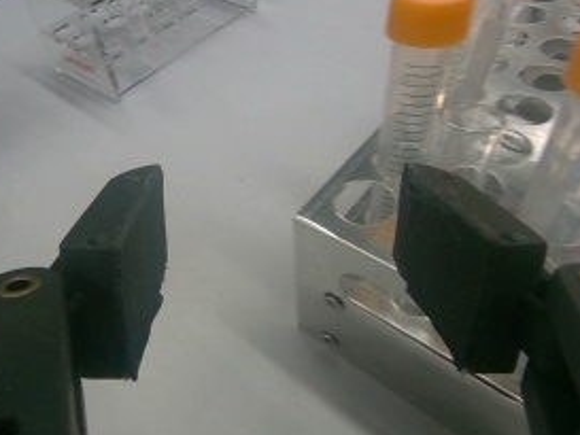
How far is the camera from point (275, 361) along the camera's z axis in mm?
190

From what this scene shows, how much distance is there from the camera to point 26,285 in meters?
0.069

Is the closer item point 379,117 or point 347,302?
point 347,302

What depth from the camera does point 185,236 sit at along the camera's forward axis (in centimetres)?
23.3

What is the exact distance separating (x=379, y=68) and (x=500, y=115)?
0.545 ft

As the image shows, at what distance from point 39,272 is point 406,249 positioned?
0.233ft

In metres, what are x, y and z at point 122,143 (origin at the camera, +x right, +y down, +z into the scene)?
(-0.106, -0.047, 0.281)

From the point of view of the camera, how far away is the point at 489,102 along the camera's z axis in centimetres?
17.6

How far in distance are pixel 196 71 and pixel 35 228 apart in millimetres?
161

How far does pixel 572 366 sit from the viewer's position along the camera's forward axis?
0.213 feet

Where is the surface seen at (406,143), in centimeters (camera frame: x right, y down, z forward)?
(3.6, -2.3, 14.6)

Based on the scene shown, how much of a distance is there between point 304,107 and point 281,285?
13.3 centimetres

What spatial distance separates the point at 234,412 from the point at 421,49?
141mm

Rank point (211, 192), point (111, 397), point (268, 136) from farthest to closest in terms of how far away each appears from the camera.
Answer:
point (268, 136) → point (211, 192) → point (111, 397)

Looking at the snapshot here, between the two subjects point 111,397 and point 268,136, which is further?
point 268,136

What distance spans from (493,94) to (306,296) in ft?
0.338

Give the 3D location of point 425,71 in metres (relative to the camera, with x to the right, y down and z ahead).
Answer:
(0.036, -0.040, 0.127)

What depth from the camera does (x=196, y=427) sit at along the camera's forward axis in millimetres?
173

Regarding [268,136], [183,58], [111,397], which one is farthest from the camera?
[183,58]

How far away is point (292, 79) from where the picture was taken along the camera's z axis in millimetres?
318

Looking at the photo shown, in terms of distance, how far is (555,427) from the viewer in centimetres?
6.9

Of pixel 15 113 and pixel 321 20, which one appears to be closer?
pixel 15 113

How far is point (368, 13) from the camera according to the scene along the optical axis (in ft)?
1.223
